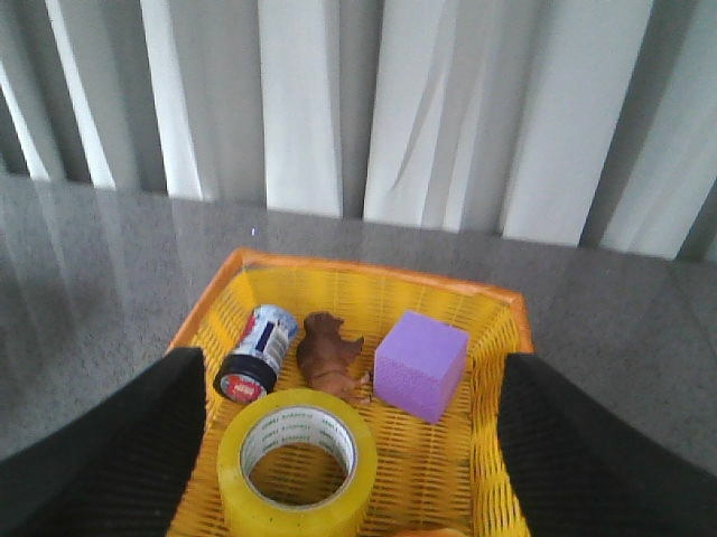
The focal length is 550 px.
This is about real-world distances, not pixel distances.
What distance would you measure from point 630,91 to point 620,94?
30 mm

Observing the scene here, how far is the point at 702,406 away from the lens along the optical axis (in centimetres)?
52.2

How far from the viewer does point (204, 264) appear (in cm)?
64.1

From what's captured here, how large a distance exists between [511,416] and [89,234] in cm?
66.8

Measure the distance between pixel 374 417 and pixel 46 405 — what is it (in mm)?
281

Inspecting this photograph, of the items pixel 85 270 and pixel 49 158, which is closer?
pixel 85 270

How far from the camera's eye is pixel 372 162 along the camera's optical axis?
0.703m

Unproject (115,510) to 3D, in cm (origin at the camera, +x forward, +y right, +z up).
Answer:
(7.2, -3.1, -3.3)

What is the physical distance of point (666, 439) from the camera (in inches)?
19.27

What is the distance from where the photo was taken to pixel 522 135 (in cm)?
65.8

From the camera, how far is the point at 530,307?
2.028ft

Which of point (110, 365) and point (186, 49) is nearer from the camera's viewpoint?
point (110, 365)

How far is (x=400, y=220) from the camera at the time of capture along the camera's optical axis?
743 mm

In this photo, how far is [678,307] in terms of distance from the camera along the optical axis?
0.635 m

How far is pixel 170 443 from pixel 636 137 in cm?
67.5

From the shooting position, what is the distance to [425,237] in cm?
72.6

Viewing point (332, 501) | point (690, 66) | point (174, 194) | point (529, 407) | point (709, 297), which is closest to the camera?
point (529, 407)

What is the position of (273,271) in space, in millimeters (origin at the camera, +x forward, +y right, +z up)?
(544, -80, -16)

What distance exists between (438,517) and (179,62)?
1.825 ft

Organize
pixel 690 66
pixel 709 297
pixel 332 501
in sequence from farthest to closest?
pixel 709 297 > pixel 690 66 > pixel 332 501

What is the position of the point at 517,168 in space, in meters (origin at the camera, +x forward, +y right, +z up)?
(0.681, 0.200, 0.107)

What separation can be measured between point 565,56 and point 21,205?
67.3 cm

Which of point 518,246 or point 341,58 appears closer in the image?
point 341,58
